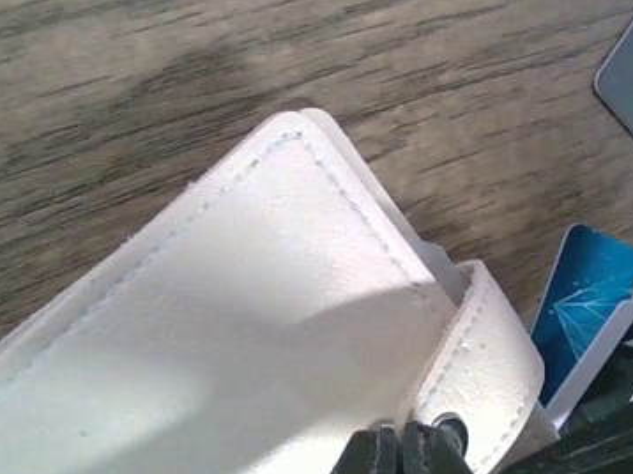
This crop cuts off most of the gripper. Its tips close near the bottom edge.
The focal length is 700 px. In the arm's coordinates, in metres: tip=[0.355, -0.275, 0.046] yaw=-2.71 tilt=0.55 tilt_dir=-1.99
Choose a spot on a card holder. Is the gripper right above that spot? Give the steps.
Card holder: at (147, 439)
Where the gripper would land: (318, 392)
Error right in the image: about -0.031 m
Error up in the image: about 0.004 m
Image right, in the arm's axes = (cos(yaw), sin(yaw)) = (cos(-2.71), sin(-2.71)) = (-0.908, -0.418)
Image up, in the arm's axes = (-sin(yaw), cos(yaw)) = (0.418, -0.908)
Move = error right * image right + error up * image up = -0.031 * (-0.908, -0.418) + 0.004 * (0.418, -0.908) = (0.030, 0.009) m
New position = tip + move = (0.355, -0.275) + (0.030, 0.009) = (0.385, -0.266) m
Distance to move = sqrt(0.030^2 + 0.009^2) = 0.031 m
Lined up (within 0.02 m)? 0.031 >= 0.02, so no
